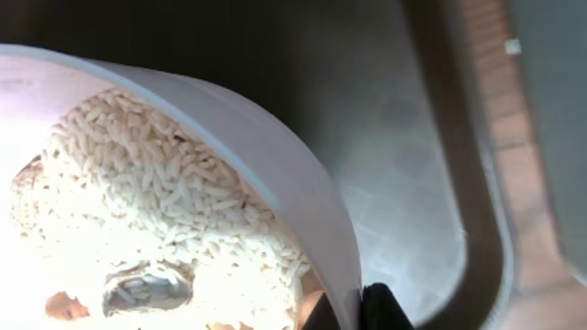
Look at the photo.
> Camera distance of point (494, 211)? (in m) Digits only.
0.159
> Does the camera see point (181, 67) from a shorter distance than point (207, 217)? (Y/N)
N
> whether point (487, 252) is farther from the viewer than point (259, 210)
(Y/N)
Y
> Is it more than 0.4 metres from the camera to point (497, 241)? (Y/N)
N
